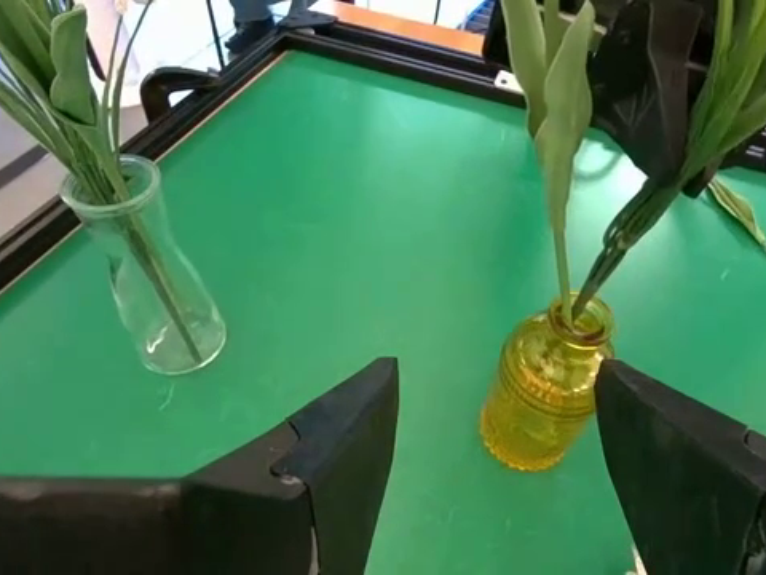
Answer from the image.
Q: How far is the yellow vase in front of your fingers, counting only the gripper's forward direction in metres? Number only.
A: 0.137
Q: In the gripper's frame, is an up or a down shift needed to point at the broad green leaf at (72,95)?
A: up
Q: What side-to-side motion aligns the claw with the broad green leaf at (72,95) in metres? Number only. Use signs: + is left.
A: +0.150
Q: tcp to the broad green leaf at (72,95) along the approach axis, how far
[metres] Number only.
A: 0.112
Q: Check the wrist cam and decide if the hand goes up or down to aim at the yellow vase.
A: down
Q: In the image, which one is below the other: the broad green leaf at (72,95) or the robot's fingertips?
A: the robot's fingertips
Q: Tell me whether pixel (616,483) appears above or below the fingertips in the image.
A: below
